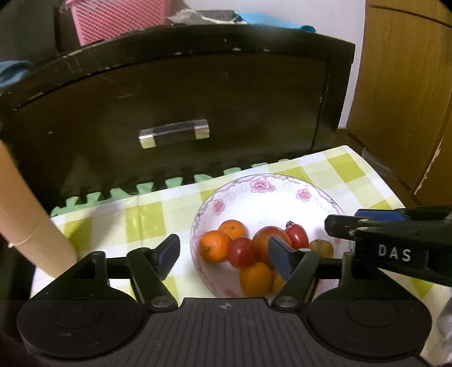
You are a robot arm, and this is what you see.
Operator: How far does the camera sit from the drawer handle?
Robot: 260 mm
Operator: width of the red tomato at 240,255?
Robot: 24 mm
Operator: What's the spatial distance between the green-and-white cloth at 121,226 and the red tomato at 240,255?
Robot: 175 mm
